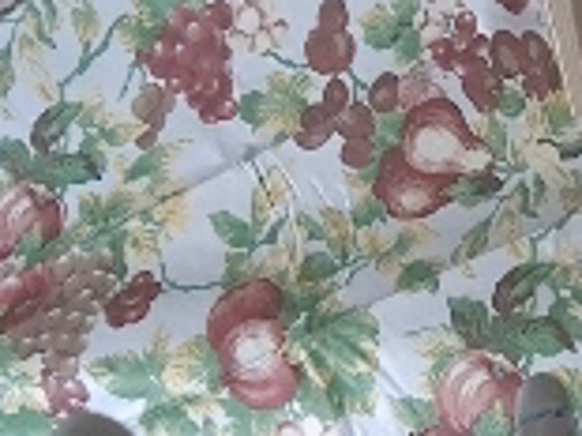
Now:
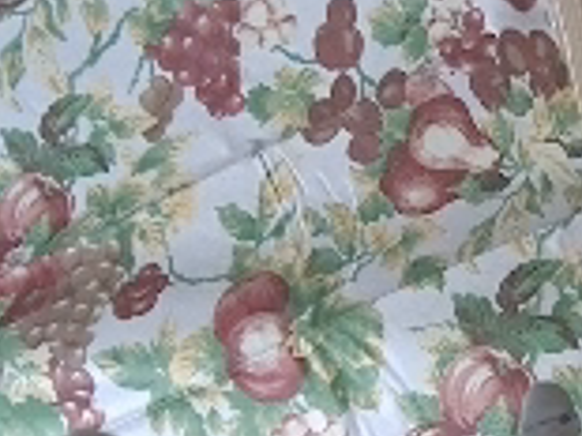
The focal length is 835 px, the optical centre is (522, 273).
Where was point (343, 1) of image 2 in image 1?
[335, 5]
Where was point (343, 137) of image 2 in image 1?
[336, 141]
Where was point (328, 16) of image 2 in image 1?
[320, 20]
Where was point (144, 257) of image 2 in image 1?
[137, 265]
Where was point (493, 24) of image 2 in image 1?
[486, 26]
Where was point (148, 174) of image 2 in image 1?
[140, 182]
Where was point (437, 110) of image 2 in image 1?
[430, 114]
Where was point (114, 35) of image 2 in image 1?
[104, 42]
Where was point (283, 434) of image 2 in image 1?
out of view
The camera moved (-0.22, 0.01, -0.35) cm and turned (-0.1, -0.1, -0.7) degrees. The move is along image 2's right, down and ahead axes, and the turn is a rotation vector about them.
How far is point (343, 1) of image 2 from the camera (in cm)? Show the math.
Same point in image 1: (335, 5)
Lens distortion: small, but non-square pixels can throw off triangulation
Estimated depth ~ 66.7 cm
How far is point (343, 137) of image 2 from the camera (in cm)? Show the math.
Same point in image 1: (336, 141)
Lens distortion: small, but non-square pixels can throw off triangulation
Estimated depth ~ 64.9 cm
